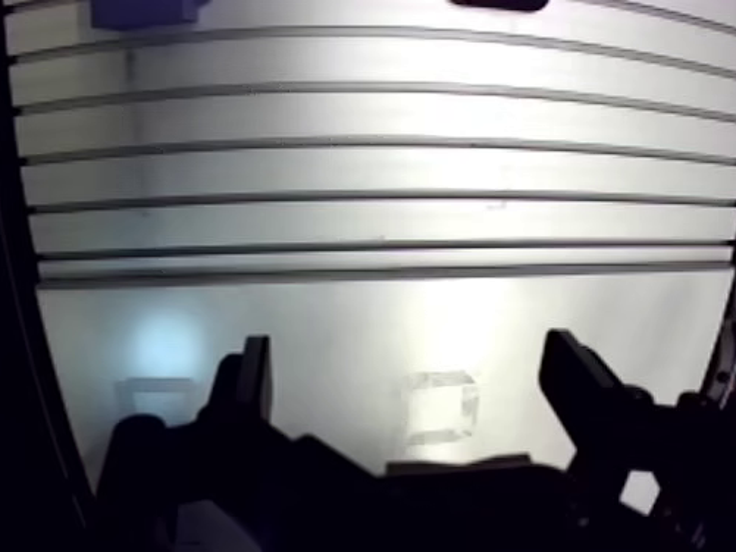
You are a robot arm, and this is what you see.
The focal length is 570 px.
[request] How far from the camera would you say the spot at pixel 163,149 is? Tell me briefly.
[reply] It's 47.8 centimeters away.
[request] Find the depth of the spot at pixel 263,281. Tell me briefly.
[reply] Somewhere near 52.8 centimeters.
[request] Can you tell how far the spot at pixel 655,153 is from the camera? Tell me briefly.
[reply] The camera is 54.2 centimeters from the spot at pixel 655,153.
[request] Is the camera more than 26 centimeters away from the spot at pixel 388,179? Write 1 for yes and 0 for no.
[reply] 1
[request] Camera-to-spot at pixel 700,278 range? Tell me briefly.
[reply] Close to 58.7 centimeters.
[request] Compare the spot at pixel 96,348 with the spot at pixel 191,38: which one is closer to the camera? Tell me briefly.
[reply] That's the spot at pixel 191,38.
